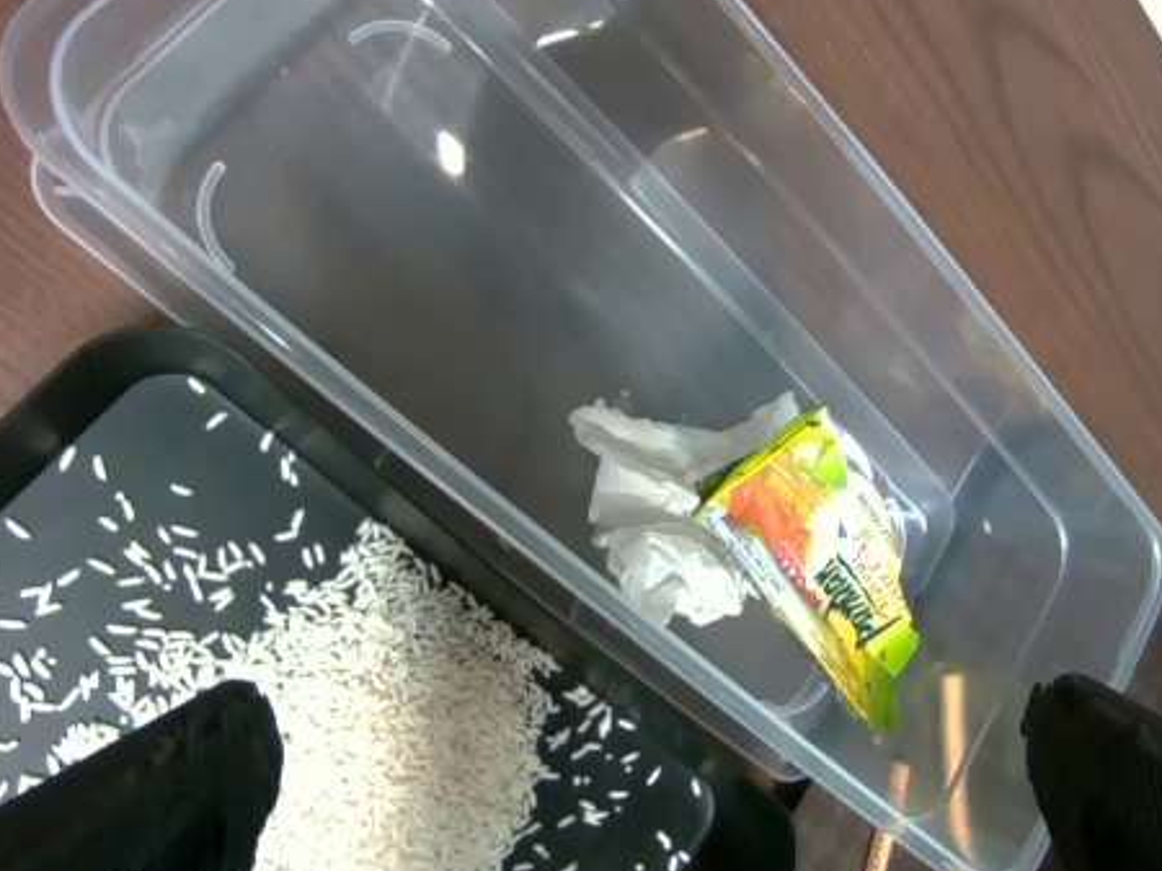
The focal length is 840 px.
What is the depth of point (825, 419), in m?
0.260
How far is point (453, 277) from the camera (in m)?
0.271
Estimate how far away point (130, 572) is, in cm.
23.1
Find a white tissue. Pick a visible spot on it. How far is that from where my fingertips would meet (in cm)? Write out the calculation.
Where the fingertips would meet: at (638, 722), depth ≈ 9.5 cm
White tissue: at (667, 562), depth ≈ 26.2 cm
Ahead = object depth - fingertip depth = 26.2 - 9.5 = 16.7 cm
Right of the fingertips ≈ 0.7 cm
Down from the fingertips ≈ 0.9 cm
Total distance = √(ahead² + right² + down²) = √(16.7² + 0.7² + 0.9²) = 16.7 cm
